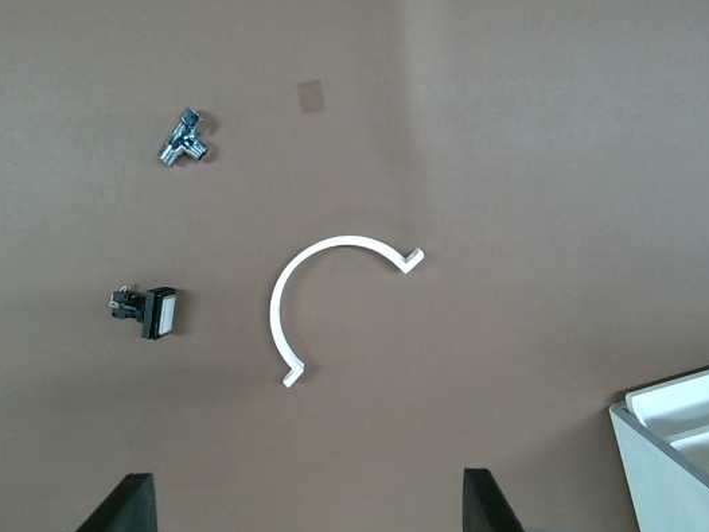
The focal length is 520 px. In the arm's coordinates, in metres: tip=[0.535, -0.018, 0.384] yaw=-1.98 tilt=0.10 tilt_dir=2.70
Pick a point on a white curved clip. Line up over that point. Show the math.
White curved clip: at (404, 264)
Spot straight below the gripper: (336, 276)
Offset right in the picture ≈ 0.071 m
Offset up in the picture ≈ 0.013 m
Picture right, in the arm's axes = (cos(yaw), sin(yaw)) = (cos(-1.98), sin(-1.98)) = (-0.398, -0.917)
Picture up, in the arm's axes = (-sin(yaw), cos(yaw)) = (0.917, -0.398)
Move = offset right × picture right + offset up × picture up = 0.071 × (-0.398, -0.917) + 0.013 × (0.917, -0.398) = (-0.016, -0.070) m
New position = tip + move = (0.535, -0.018) + (-0.016, -0.070) = (0.519, -0.088) m
Distance to move = √((-0.016)² + (-0.070)²) = 0.072 m
Lined up before the move (within 0.02 m)? 0.072 ≥ 0.02, so no
